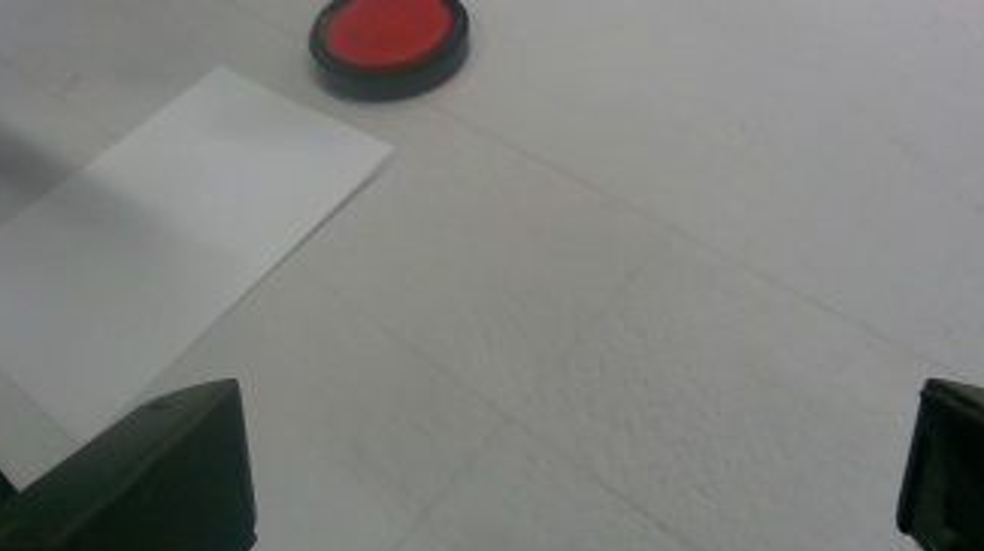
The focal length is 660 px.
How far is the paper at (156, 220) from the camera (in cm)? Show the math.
Physical size ≈ 14.7 cm
Edge pixels: (2, 367), (283, 100)
Apparent size = √((283 − 2)² + (367 − 100)²) = 388 px
Distance = focal length × physical size / apparent size = 660 × 14.7 / 388 = 25.0 cm
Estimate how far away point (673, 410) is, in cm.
19.8
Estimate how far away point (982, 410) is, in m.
0.08
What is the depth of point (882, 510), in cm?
17.9
